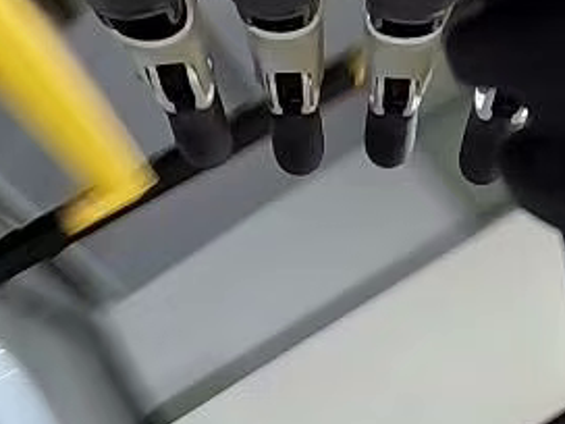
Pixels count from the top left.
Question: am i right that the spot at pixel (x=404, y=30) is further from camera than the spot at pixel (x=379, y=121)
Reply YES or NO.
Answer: NO

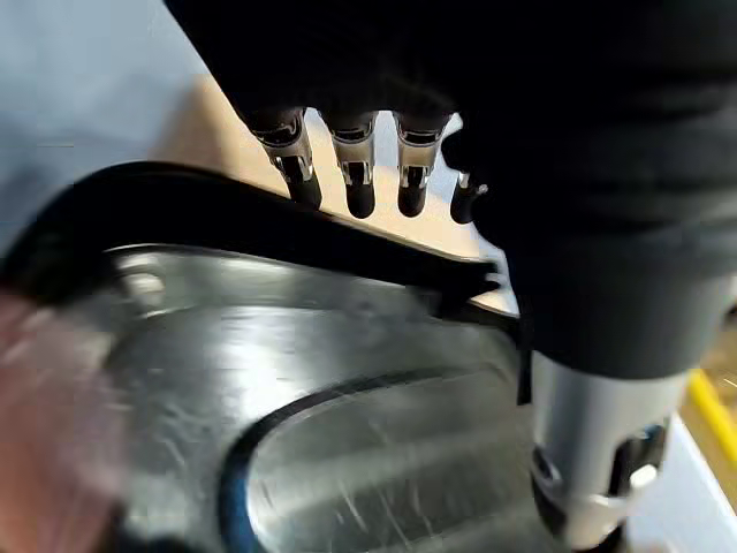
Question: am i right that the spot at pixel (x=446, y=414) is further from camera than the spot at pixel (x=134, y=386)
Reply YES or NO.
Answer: YES

